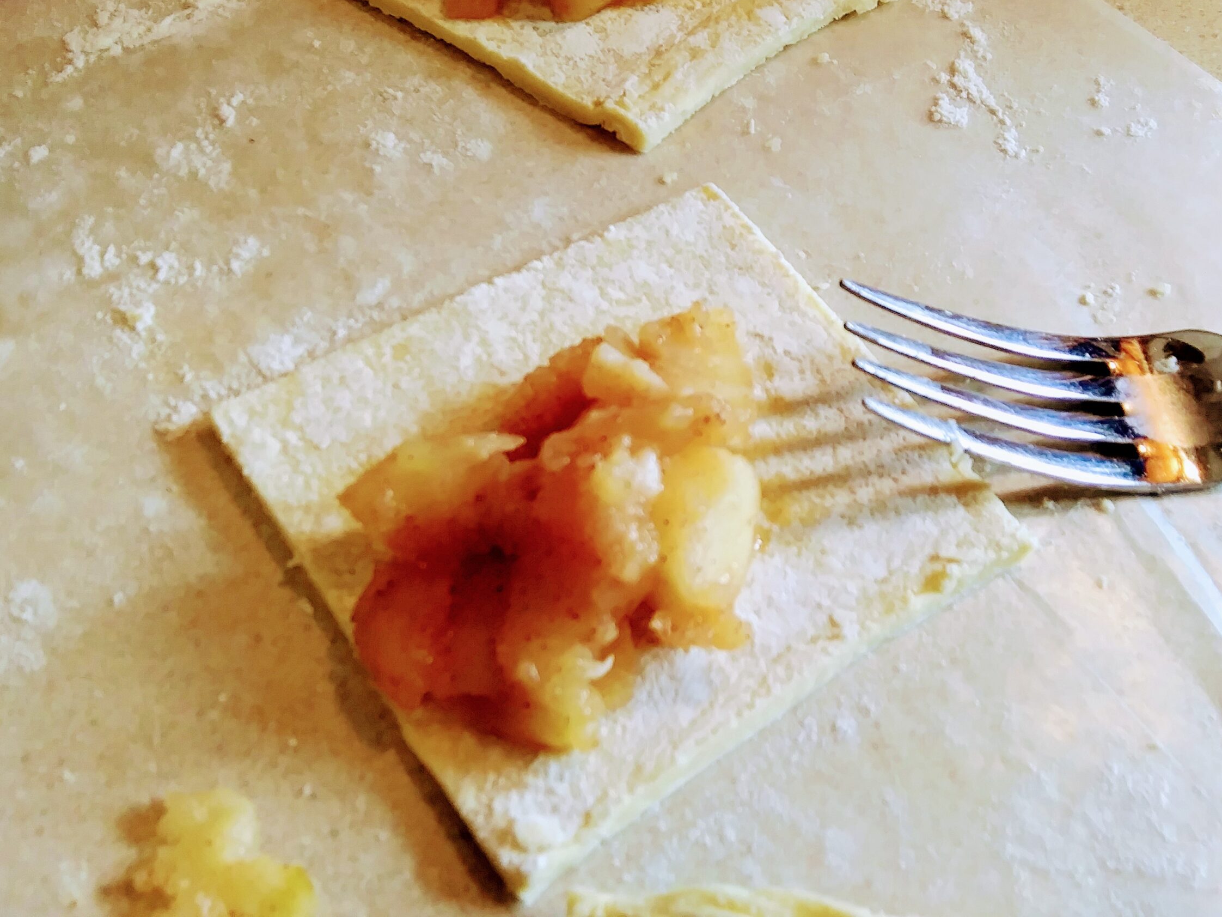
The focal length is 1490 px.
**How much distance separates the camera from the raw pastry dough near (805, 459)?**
9.1 inches

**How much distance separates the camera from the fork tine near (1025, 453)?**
9.0 inches

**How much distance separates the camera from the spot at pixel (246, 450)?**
9.0 inches

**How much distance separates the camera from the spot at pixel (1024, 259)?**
10.6 inches

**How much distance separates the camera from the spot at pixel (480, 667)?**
7.8 inches

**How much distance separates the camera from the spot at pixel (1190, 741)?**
8.5 inches

